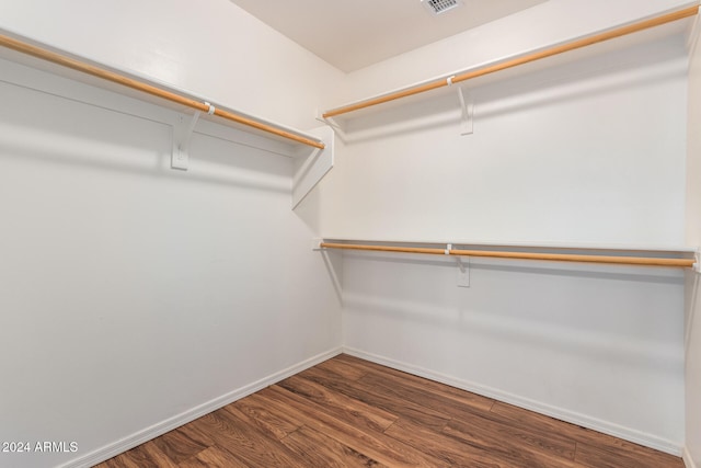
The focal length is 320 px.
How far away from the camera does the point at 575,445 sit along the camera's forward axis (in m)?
1.53

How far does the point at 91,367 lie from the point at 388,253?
180 centimetres

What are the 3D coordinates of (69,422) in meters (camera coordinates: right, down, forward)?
(-1.15, 0.77, 1.32)

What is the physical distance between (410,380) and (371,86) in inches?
87.1

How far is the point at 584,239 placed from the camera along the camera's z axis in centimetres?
167

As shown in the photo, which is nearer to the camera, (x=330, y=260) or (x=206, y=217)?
(x=206, y=217)

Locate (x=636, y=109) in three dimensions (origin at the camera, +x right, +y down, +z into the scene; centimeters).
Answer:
(140, -61, 157)

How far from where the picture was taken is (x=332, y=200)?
2.60 metres

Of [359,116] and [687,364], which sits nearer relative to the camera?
[687,364]

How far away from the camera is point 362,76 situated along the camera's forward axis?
261 centimetres

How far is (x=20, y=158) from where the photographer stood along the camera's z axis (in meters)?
1.22

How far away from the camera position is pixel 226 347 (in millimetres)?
1874

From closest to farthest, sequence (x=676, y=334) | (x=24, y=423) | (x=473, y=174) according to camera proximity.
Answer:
1. (x=24, y=423)
2. (x=676, y=334)
3. (x=473, y=174)

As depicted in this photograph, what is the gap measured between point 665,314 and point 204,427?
2315mm

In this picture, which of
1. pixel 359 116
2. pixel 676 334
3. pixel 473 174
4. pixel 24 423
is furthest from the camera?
pixel 359 116

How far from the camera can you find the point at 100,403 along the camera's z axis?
4.60 ft

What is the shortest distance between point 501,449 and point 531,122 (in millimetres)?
1712

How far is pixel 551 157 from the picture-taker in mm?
1777

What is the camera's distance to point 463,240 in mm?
1865

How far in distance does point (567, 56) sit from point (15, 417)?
2.91m

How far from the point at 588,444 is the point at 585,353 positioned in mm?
419

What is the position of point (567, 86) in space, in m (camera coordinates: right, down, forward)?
(1.17, -0.80, 1.74)
